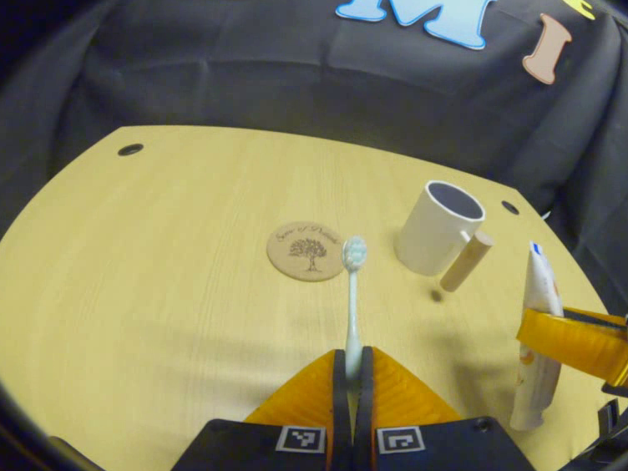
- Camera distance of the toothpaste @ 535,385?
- I'd estimate 10.2 centimetres.
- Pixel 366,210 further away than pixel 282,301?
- yes
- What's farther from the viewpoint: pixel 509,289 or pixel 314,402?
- It would be pixel 509,289.
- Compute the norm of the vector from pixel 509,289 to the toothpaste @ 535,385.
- Roughly 26.0 centimetres.
